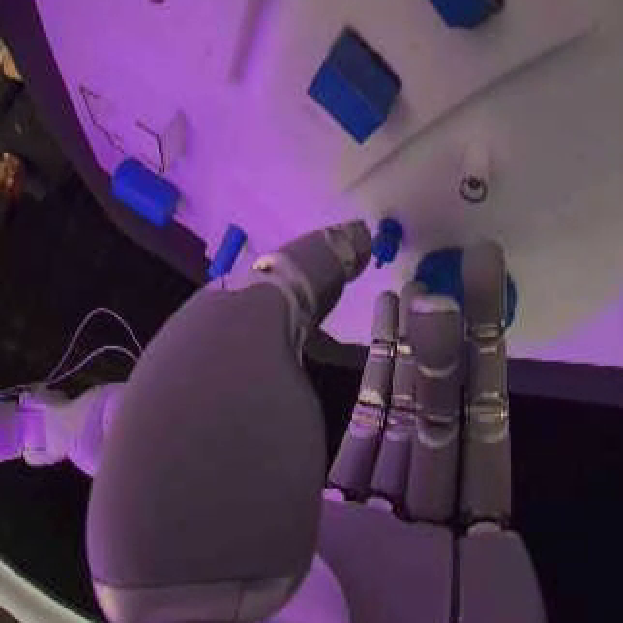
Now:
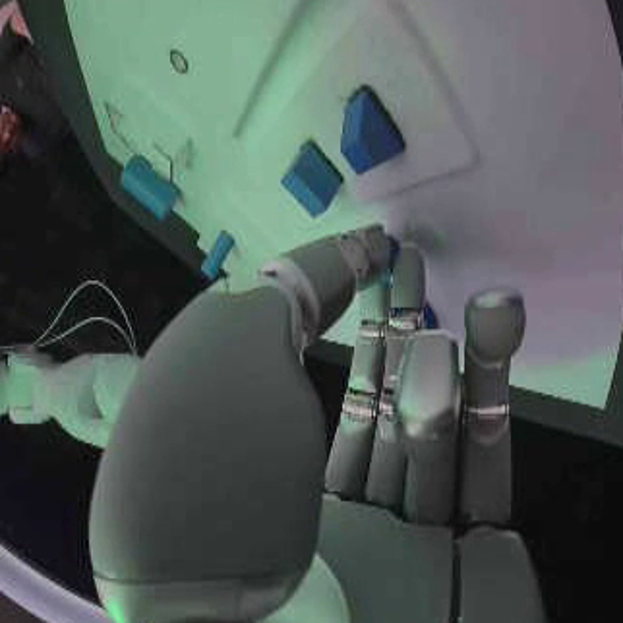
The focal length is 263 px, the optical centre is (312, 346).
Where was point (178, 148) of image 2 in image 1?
[167, 121]
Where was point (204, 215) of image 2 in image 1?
[208, 214]
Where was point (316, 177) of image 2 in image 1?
[361, 78]
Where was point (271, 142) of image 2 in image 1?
[286, 65]
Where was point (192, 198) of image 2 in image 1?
[193, 195]
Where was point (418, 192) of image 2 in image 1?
[509, 92]
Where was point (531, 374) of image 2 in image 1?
[619, 345]
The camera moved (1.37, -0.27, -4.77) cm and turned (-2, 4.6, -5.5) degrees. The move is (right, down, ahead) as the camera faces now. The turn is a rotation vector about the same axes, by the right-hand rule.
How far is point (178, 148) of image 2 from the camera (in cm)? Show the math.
In image 1: (167, 121)
Lens distortion: too large to triangulate
Estimated depth ~ 15.3 cm
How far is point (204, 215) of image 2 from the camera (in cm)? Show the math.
In image 1: (208, 214)
Lens distortion: too large to triangulate
Estimated depth ~ 26.0 cm
